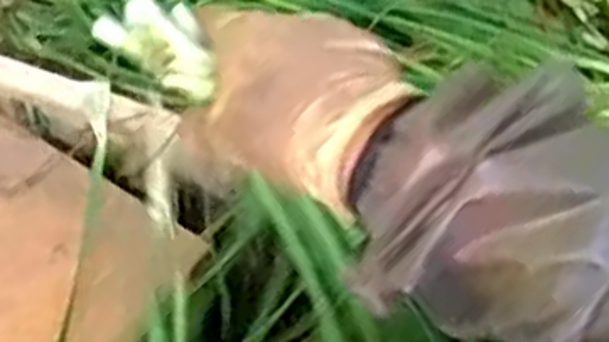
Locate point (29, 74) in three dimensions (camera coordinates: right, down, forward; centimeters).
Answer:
(-21.4, -7.5, 81.0)

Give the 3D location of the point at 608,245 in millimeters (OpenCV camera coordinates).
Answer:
(107, 26, 382)

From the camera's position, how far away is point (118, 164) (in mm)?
812

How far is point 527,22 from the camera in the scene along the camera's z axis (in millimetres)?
919

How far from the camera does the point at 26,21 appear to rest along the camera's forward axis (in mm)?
957

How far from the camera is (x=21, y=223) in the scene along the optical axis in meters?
0.787

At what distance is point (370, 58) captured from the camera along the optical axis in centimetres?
46.4

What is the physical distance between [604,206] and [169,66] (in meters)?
0.197

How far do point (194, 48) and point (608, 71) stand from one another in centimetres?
52.4

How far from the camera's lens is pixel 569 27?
91.8 centimetres

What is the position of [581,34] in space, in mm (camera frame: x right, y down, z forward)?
(239, -119, 917)

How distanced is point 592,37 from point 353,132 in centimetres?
55.2

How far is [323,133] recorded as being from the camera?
425mm

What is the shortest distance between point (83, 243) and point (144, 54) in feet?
1.074

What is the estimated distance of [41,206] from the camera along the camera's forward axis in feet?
2.613

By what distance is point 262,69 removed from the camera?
1.475 feet
